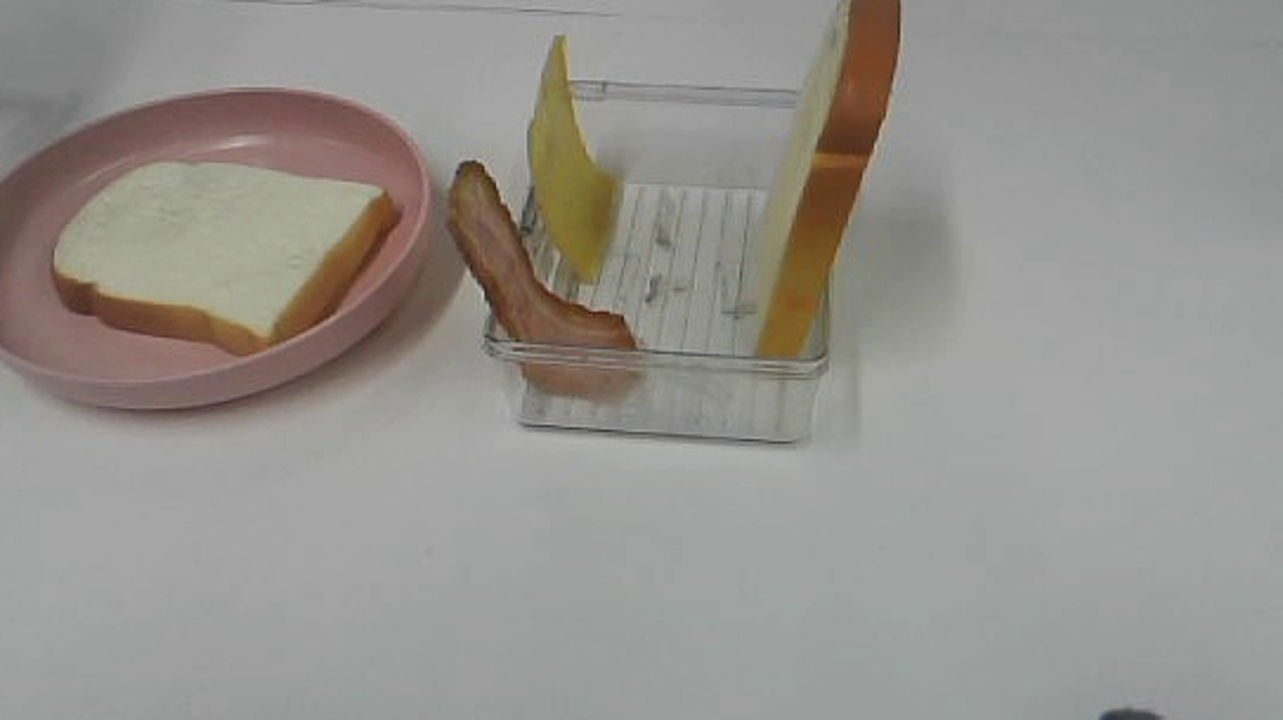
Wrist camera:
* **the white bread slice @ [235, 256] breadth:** 0.13 metres
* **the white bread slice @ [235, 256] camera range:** 0.52 metres
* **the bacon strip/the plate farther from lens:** the plate
